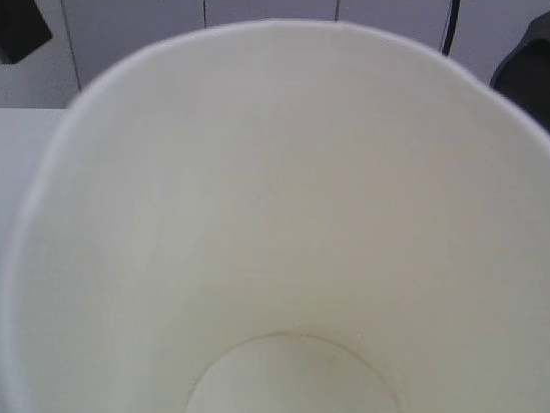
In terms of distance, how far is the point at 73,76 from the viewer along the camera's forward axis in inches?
60.81

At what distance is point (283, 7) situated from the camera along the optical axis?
1.545m

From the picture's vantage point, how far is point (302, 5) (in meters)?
1.554

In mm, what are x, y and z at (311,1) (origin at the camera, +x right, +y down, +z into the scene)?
(114, -648, 1555)

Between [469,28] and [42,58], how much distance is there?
1251 mm

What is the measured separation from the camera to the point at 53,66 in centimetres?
141.5

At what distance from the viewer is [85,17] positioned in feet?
4.763

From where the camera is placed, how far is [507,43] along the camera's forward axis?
154.4 centimetres

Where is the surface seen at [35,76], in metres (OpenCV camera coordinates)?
(-0.632, -0.343, 1.321)

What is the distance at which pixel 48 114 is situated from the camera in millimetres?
637

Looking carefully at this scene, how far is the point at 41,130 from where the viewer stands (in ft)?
1.977

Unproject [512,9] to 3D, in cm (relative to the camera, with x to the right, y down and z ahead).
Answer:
(71.7, -59.4, 147.9)

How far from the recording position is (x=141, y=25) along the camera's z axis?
4.896 feet
